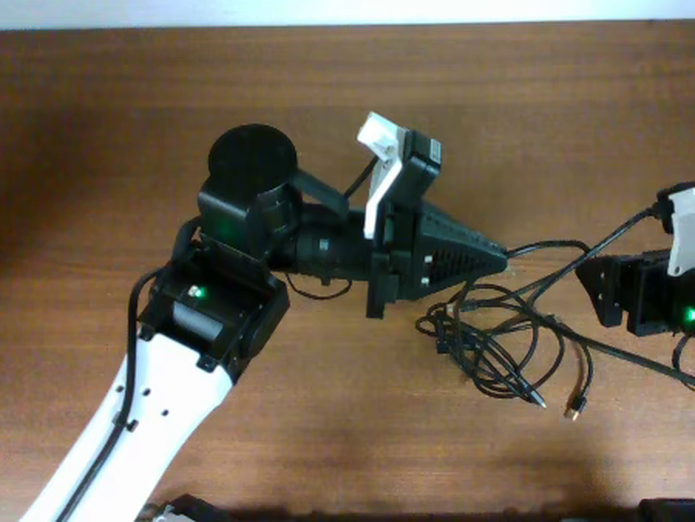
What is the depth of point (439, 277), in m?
0.54
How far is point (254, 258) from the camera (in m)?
0.47
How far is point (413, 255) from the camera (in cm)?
50.9
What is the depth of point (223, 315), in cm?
47.5
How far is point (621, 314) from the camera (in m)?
0.64
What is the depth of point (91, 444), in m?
0.43
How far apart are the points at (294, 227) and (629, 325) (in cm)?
31.1
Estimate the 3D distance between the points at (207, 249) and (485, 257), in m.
0.20
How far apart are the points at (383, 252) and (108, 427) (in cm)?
20.6
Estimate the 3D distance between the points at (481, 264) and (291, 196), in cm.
15.8
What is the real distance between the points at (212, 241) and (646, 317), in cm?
37.4
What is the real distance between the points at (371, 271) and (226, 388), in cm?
13.0
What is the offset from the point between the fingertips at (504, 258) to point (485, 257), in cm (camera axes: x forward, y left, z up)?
-0.9, 1.5, 0.1
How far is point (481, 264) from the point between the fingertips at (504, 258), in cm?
1.9
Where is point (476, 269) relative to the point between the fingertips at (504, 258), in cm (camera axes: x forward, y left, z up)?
-0.3, 2.1, -0.8
